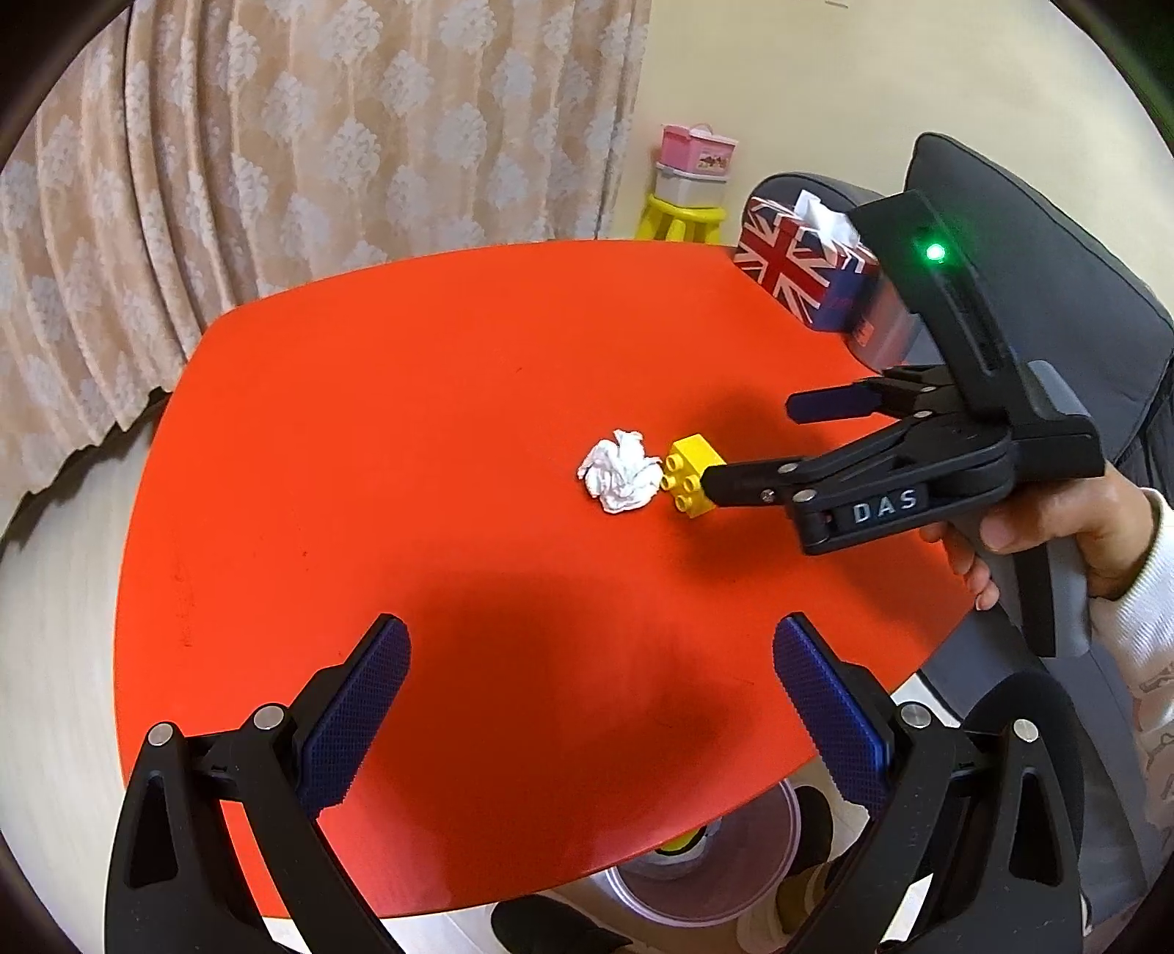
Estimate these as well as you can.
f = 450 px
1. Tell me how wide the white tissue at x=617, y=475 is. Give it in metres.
It's about 0.034 metres across.
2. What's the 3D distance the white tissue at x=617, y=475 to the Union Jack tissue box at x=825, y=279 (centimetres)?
That's roughly 34.2 centimetres.
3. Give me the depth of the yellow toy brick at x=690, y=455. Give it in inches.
Close to 9.2 inches.
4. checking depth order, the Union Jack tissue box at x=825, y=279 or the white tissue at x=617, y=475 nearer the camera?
The closer one is the white tissue.
